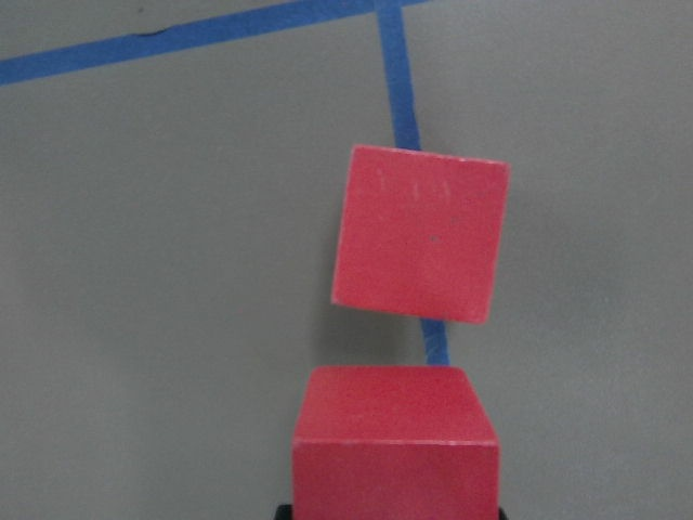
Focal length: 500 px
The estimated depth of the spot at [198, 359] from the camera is 21.7 cm.
